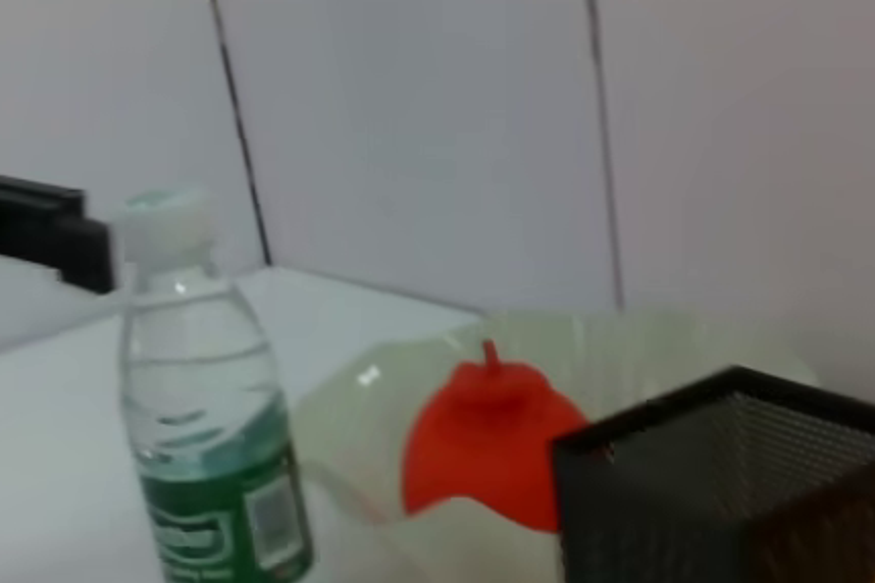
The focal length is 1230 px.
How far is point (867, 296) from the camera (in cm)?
54.9
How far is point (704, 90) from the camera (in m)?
0.58
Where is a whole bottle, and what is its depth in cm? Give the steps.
Position in the image: (219, 510)
Edge pixels: (129, 442), (289, 410)
Span in pixels = sqrt((289 - 129)**2 + (442 - 410)**2) = 163 px
True span ~ 5.9 cm
Distance = focal length * true span / span in pixels = 1230 * 5.9 / 163 = 44.5 cm
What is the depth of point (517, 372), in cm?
50.5
